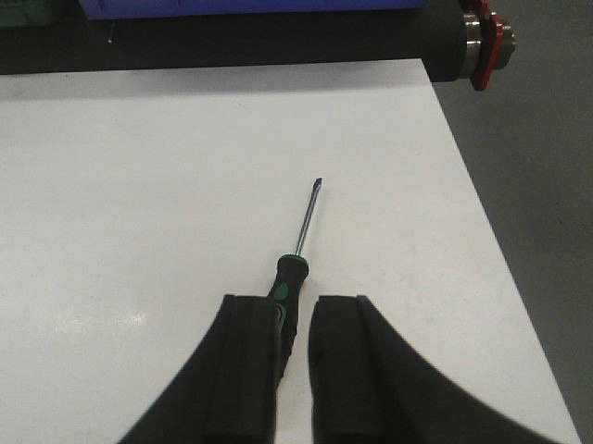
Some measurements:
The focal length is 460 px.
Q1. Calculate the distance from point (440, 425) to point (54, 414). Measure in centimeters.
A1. 30.9 centimeters

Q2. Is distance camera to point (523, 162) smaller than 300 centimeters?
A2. Yes

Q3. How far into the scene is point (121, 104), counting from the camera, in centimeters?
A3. 53.7 centimeters

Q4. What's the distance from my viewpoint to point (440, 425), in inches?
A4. 2.6 inches

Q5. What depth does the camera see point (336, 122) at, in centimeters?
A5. 49.8 centimeters

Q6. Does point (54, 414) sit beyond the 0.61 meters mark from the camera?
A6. No

